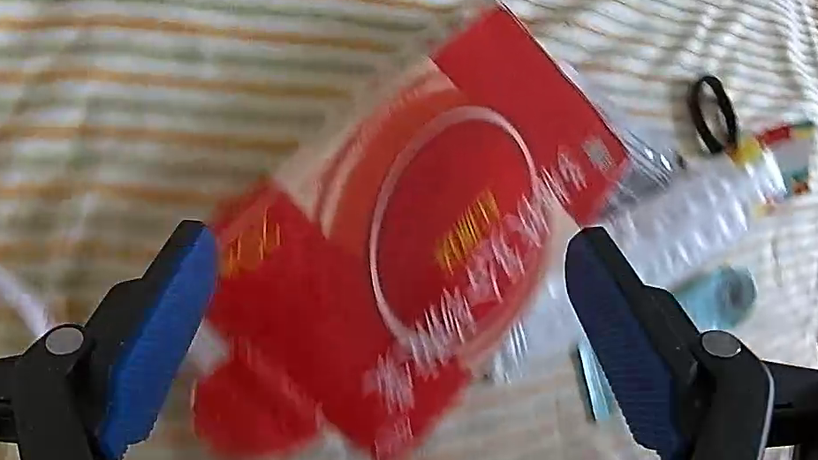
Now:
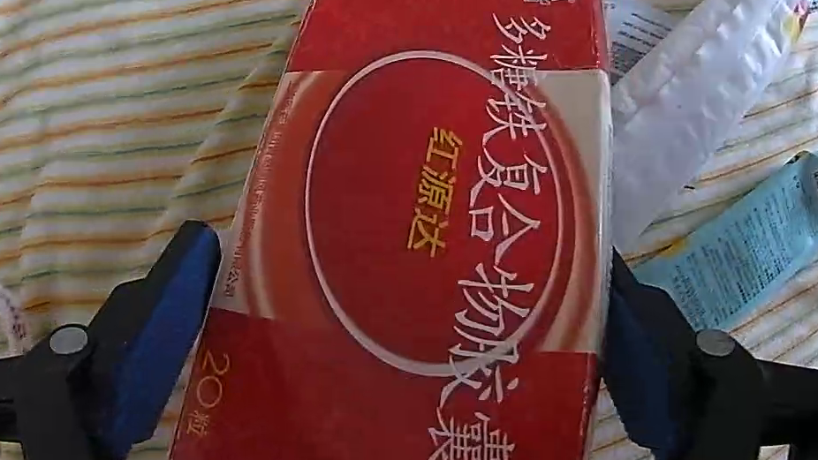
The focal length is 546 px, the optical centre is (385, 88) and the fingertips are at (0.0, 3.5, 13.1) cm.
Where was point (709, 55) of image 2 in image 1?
[697, 210]
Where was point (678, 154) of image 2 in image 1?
[655, 273]
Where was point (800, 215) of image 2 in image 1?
[715, 313]
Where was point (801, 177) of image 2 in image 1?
[720, 284]
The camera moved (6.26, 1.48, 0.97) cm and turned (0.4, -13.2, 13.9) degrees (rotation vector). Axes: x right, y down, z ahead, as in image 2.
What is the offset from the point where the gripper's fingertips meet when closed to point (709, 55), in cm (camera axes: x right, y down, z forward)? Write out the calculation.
Same point in image 1: (697, 210)
Lens distortion: too large to triangulate
Depth ≈ 14.5 cm
Right of the camera ≈ 9.9 cm
Down from the camera ≈ -1.0 cm
Offset = (right, down, depth) - fingertips = (9.9, -1.0, 14.5) - (0.0, 3.5, 13.1) = (9.9, -4.5, 1.4) cm
Between the fingers? no
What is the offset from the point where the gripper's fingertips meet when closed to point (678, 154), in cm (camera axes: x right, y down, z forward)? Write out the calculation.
Same point in image 1: (655, 273)
Lens distortion: too large to triangulate
Depth ≈ 14.5 cm
Right of the camera ≈ 8.7 cm
Down from the camera ≈ 2.0 cm
Offset = (right, down, depth) - fingertips = (8.7, 2.0, 14.5) - (0.0, 3.5, 13.1) = (8.7, -1.5, 1.4) cm
Between the fingers? no
